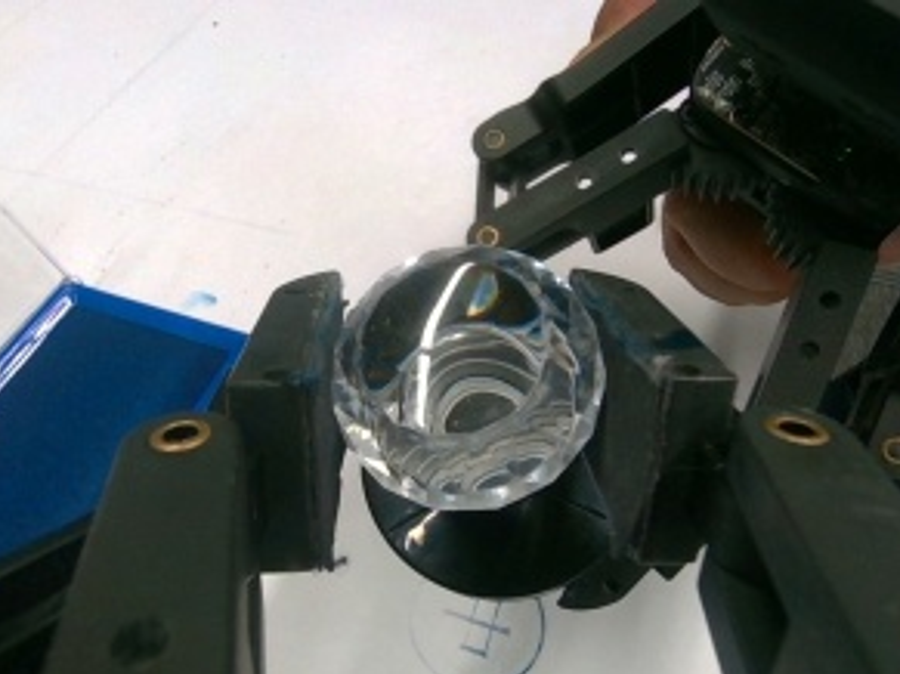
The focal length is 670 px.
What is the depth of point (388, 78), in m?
0.369
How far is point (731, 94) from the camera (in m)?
0.132
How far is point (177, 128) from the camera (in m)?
0.341
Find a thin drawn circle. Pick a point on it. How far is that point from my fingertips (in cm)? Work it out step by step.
Where the fingertips would meet: at (451, 342), depth ~ 10.8 cm
Thin drawn circle: at (477, 638), depth ~ 19.4 cm
Forward = object depth - fingertip depth = 19.4 - 10.8 = 8.6 cm
Right of the fingertips ~ 1.2 cm
Down from the fingertips ~ 8.2 cm
Straight-line distance = sqrt(forward**2 + right**2 + down**2) = sqrt(8.6**2 + 1.2**2 + 8.2**2) = 11.9 cm
